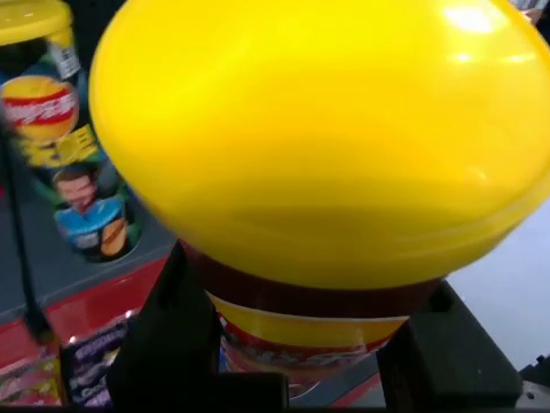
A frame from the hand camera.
- more remote of the spot at (41, 327) and the spot at (39, 236): the spot at (39, 236)
- distant one of the spot at (59, 137), the spot at (5, 351): the spot at (5, 351)
- depth reading for the spot at (77, 328): 32.1 centimeters
